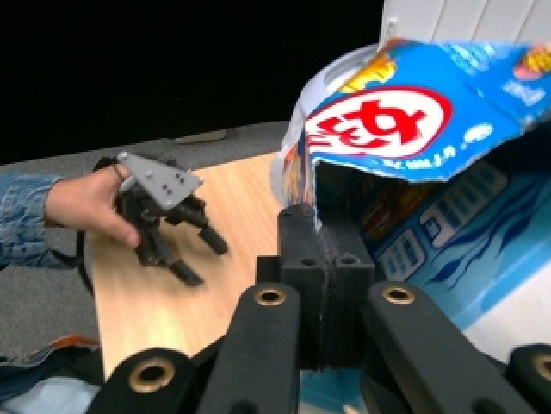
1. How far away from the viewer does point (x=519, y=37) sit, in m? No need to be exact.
0.30
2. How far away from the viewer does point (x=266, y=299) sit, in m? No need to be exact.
0.07
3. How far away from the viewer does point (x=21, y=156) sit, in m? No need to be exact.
1.38
